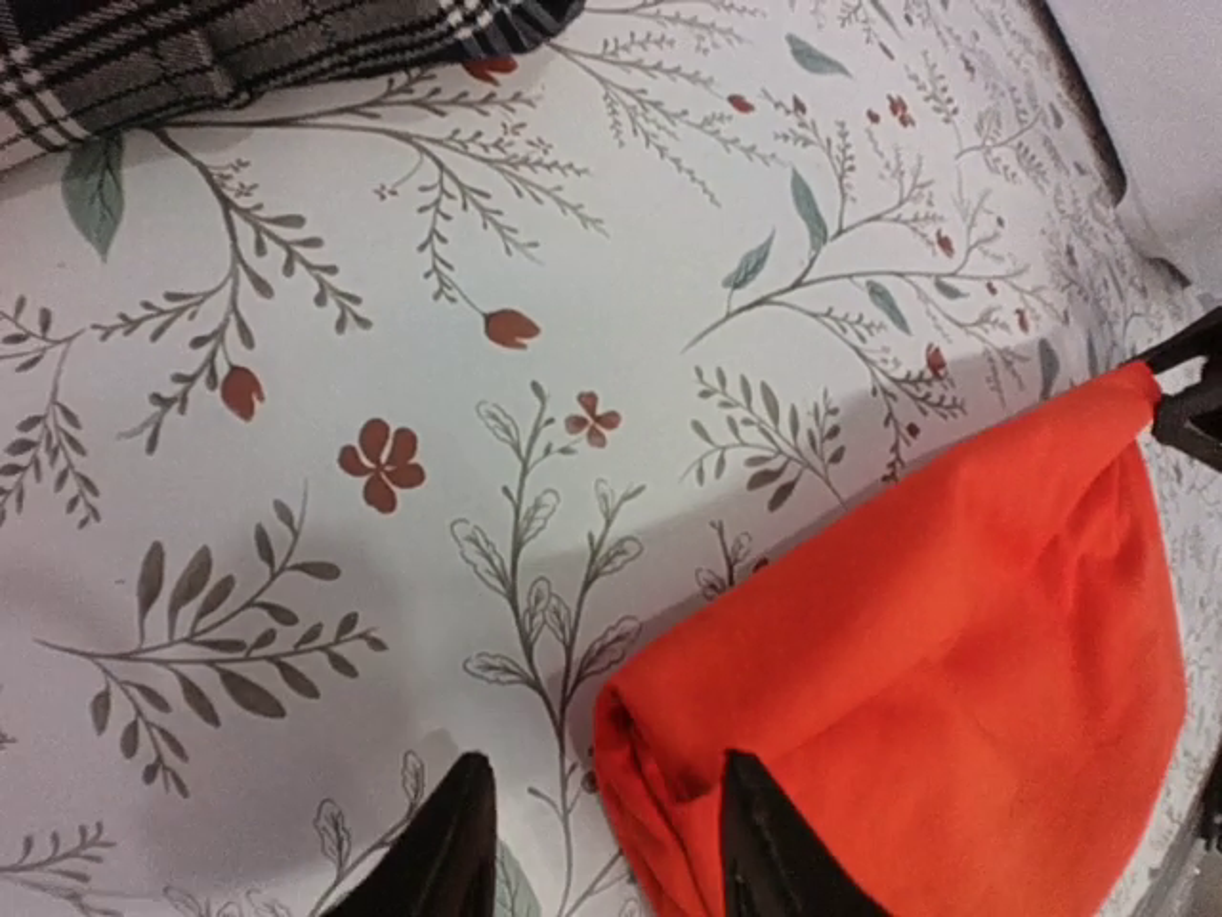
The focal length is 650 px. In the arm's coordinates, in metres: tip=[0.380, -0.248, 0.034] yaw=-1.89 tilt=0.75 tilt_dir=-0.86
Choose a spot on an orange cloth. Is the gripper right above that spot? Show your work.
Orange cloth: pixel (951, 677)
Going straight down, the gripper lands at: (535, 732)
Error right in the picture ≈ 0.115 m
Error up in the picture ≈ 0.000 m
Picture right, in the arm's axes = (cos(yaw), sin(yaw)) = (cos(-1.89), sin(-1.89)) = (-0.314, -0.949)
Picture up, in the arm's axes = (-sin(yaw), cos(yaw)) = (0.949, -0.314)
Move = error right * picture right + error up * picture up = 0.115 * (-0.314, -0.949) + 0.000 * (0.949, -0.314) = (-0.036, -0.109) m
Goal = tip + move = (0.380, -0.248) + (-0.036, -0.109) = (0.344, -0.357) m
Length of the move = sqrt((-0.036)^2 + (-0.109)^2) = 0.115 m
Lined up (within 0.02 m)? 0.115 >= 0.02, so no
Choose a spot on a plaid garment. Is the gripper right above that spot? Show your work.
Plaid garment: pixel (222, 46)
Going straight down, the gripper lands at: (535, 732)
Error right in the picture ≈ -0.076 m
Error up in the picture ≈ 0.125 m
Picture right, in the arm's axes = (cos(yaw), sin(yaw)) = (cos(-1.89), sin(-1.89)) = (-0.314, -0.949)
Picture up, in the arm's axes = (-sin(yaw), cos(yaw)) = (0.949, -0.314)
Move = error right * picture right + error up * picture up = -0.076 * (-0.314, -0.949) + 0.125 * (0.949, -0.314) = (0.142, 0.033) m
Goal = tip + move = (0.380, -0.248) + (0.142, 0.033) = (0.522, -0.215) m
Length of the move = sqrt(0.142^2 + 0.033^2) = 0.146 m
Lined up (within 0.02 m)? 0.146 >= 0.02, so no
